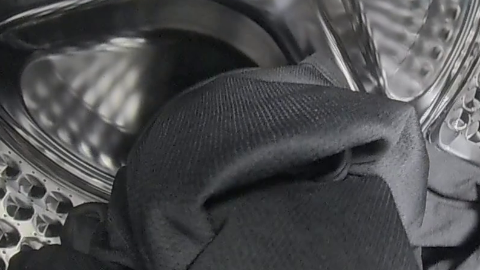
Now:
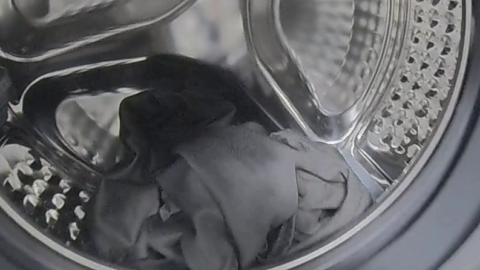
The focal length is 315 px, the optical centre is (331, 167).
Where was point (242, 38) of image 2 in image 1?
out of view
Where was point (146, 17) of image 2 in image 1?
out of view
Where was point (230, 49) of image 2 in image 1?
out of view
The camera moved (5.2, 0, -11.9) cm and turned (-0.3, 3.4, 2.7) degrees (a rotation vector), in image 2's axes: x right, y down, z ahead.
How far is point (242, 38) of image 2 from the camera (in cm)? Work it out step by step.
Same point in image 1: out of view, so can't triangulate
Estimated depth ≈ 32.0 cm
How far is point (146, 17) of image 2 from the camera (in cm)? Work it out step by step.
Same point in image 1: out of view, so can't triangulate
Estimated depth ≈ 27.0 cm
